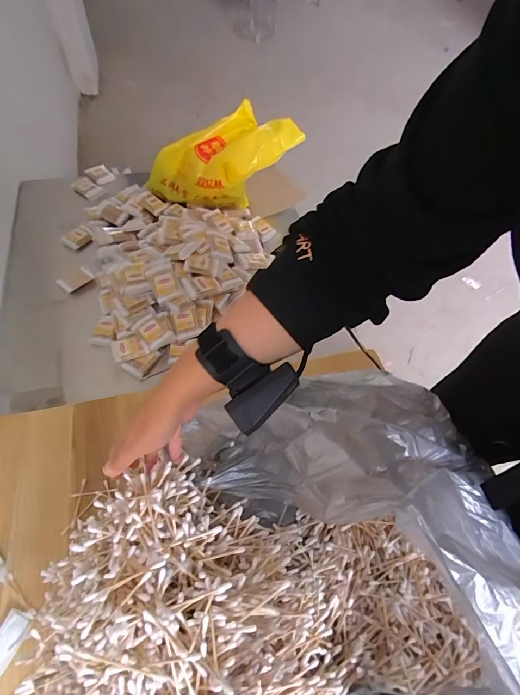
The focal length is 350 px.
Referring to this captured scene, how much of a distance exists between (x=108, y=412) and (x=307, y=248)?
49.6cm

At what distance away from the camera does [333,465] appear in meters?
0.38

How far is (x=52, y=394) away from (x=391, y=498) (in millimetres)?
652

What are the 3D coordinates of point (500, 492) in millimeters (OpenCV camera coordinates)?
(277, 169, 408)

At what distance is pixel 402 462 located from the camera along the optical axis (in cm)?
42.7

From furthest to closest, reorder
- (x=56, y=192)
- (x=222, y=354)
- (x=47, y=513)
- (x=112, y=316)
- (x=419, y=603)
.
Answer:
1. (x=56, y=192)
2. (x=112, y=316)
3. (x=47, y=513)
4. (x=419, y=603)
5. (x=222, y=354)

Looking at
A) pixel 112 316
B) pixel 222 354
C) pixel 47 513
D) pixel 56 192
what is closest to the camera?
pixel 222 354

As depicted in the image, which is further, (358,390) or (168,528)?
(358,390)

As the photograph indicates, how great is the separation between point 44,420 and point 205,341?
466 mm

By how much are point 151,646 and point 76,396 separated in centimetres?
54.6

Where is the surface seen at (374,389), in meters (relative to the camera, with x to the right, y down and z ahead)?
(0.154, 0.058, 0.480)

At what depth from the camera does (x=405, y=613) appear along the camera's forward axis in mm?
404

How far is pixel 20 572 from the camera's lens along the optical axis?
1.552 ft

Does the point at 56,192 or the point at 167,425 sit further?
the point at 56,192

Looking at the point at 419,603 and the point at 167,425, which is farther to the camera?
the point at 419,603

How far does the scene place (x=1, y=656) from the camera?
1.363 feet

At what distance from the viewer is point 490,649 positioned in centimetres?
25.1

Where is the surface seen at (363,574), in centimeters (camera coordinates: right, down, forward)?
(13.0, 28.7, 43.3)

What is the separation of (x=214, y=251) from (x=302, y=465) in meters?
0.59

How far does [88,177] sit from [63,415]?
0.88 m

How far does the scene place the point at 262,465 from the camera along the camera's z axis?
16.60 inches

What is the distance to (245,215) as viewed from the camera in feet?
3.49

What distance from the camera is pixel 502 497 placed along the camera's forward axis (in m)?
0.41
